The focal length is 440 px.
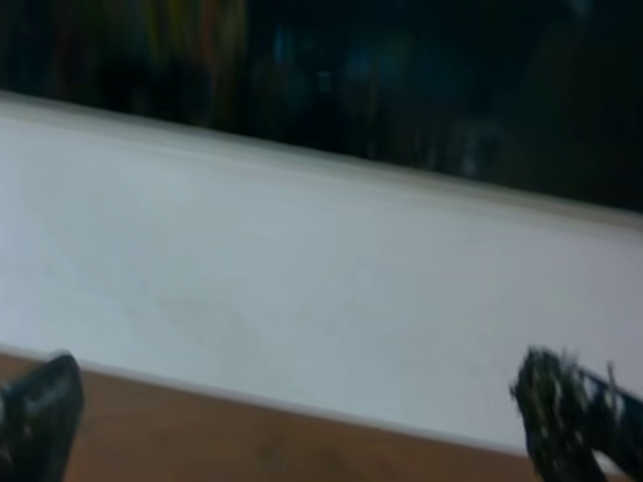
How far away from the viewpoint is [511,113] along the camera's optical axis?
0.58m

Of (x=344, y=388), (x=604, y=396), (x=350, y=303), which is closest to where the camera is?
(x=604, y=396)

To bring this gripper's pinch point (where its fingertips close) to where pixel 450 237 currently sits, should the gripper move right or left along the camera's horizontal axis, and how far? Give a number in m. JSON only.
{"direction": "right", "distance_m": 0.176}

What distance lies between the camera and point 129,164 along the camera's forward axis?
551 mm

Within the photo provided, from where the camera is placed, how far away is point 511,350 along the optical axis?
63.4 centimetres

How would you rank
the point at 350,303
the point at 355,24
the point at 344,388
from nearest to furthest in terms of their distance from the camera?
the point at 355,24 < the point at 350,303 < the point at 344,388

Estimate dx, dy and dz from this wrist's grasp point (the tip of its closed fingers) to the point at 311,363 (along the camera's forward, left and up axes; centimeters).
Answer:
(54.7, 0.8, -14.6)

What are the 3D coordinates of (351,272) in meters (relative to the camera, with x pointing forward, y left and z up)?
(0.597, -0.040, -0.043)

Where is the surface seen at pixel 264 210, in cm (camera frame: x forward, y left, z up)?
(57.0, 7.6, 4.0)

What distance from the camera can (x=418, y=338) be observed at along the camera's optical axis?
0.63 m

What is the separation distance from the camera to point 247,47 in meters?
0.55

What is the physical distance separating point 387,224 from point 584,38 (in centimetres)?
33.3

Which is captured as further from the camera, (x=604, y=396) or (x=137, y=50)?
(x=137, y=50)

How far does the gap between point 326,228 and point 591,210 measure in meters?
0.35

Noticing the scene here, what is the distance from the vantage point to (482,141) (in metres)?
0.60

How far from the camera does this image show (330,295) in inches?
23.91

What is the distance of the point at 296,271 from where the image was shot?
59.6cm

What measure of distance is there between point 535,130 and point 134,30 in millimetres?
542

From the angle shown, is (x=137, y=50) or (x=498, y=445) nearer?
(x=137, y=50)

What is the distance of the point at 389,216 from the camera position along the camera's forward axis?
57.4 cm

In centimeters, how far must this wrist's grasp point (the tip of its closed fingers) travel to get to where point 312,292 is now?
51.3

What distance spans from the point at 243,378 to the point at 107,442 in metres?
0.20

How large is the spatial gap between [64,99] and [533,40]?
62.0 centimetres

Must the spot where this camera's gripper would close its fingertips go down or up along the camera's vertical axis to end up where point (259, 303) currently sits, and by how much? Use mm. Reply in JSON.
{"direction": "down", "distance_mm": 54}

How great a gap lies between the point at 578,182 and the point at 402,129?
25.3cm

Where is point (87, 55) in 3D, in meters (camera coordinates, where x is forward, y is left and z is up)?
(0.553, 0.312, 0.247)
